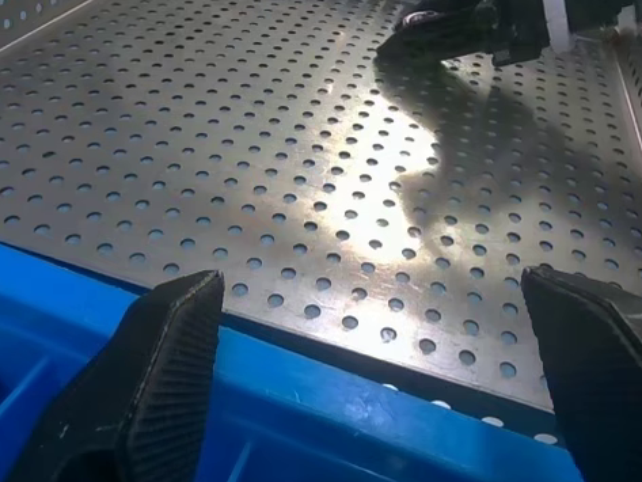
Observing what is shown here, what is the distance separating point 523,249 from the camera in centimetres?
24.7

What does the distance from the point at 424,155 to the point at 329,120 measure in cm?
6.1

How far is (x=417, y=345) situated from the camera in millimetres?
202

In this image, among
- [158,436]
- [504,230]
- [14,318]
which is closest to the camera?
[158,436]

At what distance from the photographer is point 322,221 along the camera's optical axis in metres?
0.25

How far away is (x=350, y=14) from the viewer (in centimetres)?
43.3

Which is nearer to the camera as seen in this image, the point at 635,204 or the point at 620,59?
the point at 635,204

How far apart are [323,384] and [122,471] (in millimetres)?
66

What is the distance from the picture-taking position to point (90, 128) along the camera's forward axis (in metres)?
0.29

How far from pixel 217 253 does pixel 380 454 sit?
0.13 meters

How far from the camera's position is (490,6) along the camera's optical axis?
32.9cm

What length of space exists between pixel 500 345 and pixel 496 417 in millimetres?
32

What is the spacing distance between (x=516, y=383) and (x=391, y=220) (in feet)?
0.31

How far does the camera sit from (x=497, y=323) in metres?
0.21

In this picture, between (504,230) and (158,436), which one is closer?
(158,436)

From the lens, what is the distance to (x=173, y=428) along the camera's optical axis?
7.4cm

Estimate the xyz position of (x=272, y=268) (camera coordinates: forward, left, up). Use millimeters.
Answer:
(225, 20, -12)

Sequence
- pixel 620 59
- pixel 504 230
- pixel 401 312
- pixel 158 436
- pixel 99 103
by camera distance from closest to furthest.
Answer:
pixel 158 436, pixel 401 312, pixel 504 230, pixel 99 103, pixel 620 59

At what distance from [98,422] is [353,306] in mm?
157

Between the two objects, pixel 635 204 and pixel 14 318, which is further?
pixel 635 204

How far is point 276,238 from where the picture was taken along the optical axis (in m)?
0.24

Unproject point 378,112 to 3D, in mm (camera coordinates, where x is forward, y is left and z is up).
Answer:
(327, -35, 79)

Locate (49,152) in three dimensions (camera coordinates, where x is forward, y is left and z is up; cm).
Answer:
(27.3, 14.1, 4.6)
